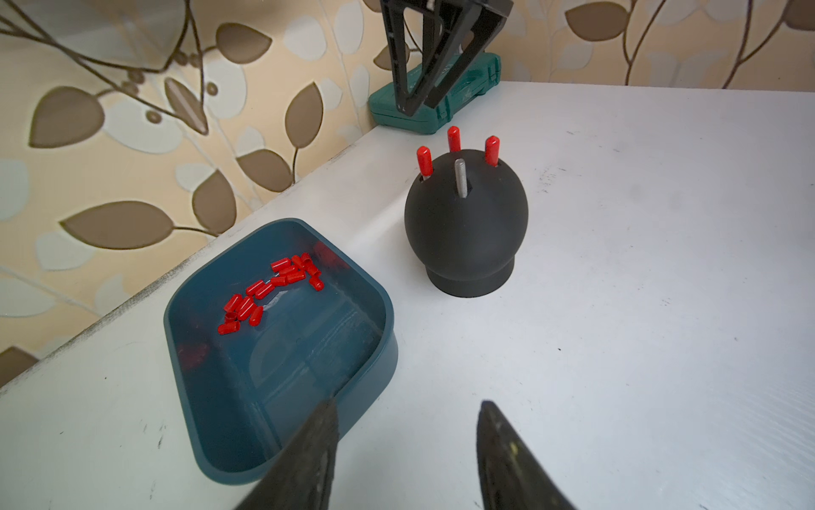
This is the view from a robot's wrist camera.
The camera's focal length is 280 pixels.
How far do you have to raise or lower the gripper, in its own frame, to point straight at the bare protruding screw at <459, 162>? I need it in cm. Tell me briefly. You'd move 4.8 cm up.
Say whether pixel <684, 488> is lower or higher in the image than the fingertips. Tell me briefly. In the image, pixel <684, 488> appears lower than the fingertips.
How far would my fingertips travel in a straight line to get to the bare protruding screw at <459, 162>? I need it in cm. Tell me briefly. Roughly 17.6 cm.
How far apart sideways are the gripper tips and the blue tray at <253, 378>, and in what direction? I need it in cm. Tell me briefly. That's 15.8 cm to the left.
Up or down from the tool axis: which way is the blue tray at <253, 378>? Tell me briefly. Go down.
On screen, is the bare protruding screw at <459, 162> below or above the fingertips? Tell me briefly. The bare protruding screw at <459, 162> appears above the fingertips in the picture.
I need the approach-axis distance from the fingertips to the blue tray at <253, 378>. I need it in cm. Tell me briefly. That'd be 14.4 cm.
